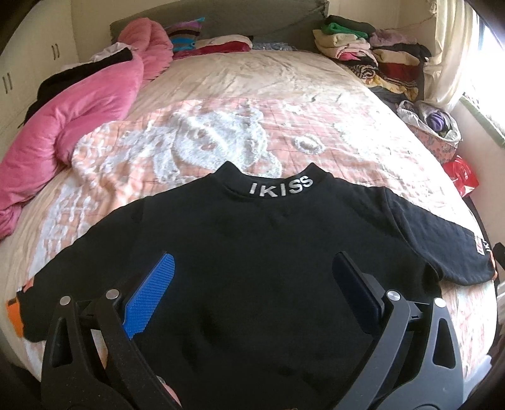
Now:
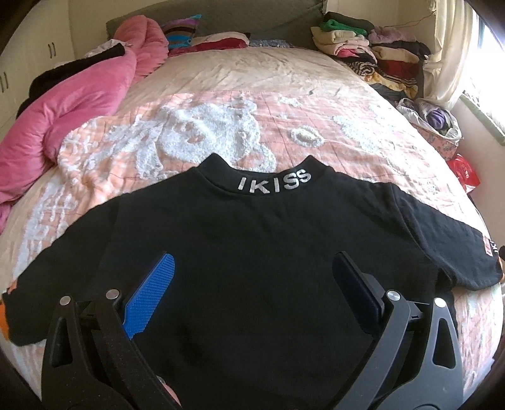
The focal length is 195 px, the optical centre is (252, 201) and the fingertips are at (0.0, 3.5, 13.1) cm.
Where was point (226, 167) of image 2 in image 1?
[239, 174]
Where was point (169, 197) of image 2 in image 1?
[190, 200]
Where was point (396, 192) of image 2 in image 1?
[389, 195]
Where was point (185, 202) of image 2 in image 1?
[204, 204]
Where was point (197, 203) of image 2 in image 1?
[215, 206]
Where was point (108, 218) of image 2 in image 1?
[132, 219]
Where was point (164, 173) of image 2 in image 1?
[182, 178]
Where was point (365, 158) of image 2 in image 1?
[362, 164]
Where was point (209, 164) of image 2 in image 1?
[224, 171]
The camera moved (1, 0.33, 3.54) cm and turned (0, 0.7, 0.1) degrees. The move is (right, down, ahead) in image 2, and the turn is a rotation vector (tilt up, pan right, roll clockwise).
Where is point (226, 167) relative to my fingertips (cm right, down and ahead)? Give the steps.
Match in image 1: (239, 174)
Lens distortion: small
Corrected for the turn = (239, 174) rotated by (0, -0.7, -0.1) degrees = (237, 174)
Parallax in x = 237 - 226 = 11 px
Pixels from centre = 237 - 252 = -15 px
Depth = (focal length · move right - pixels from centre · move ahead) / parallax = (195 · 1 - (-15) · 3.54) / 11 = (195 - (-53.1)) / 11 = 248.1 / 11 = 22.6 cm
Right of the camera = (x - centre x) · depth / focal length = (226 - 252) · 22.6 / 195 = -3.0 cm
Down from the camera = (y - centre y) · depth / focal length = (167 - 201) · 22.6 / 195 = -3.9 cm
From the fingertips = (right, down, depth) - fingertips = (-3.0, -3.9, 22.6) - (0.0, 3.5, 13.1) = (-3.0, -7.4, 9.5) cm
Between the fingers? no
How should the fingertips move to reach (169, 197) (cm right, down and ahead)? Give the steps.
Match in image 1: (190, 200)
Lens distortion: too large to triangulate
Estimated depth ≈ 20.1 cm
Right of the camera ≈ -9.1 cm
Down from the camera ≈ -0.3 cm
From the fingertips = (right, down, depth) - fingertips = (-9.1, -0.3, 20.1) - (0.0, 3.5, 13.1) = (-9.1, -3.8, 7.0) cm
Between the fingers? no
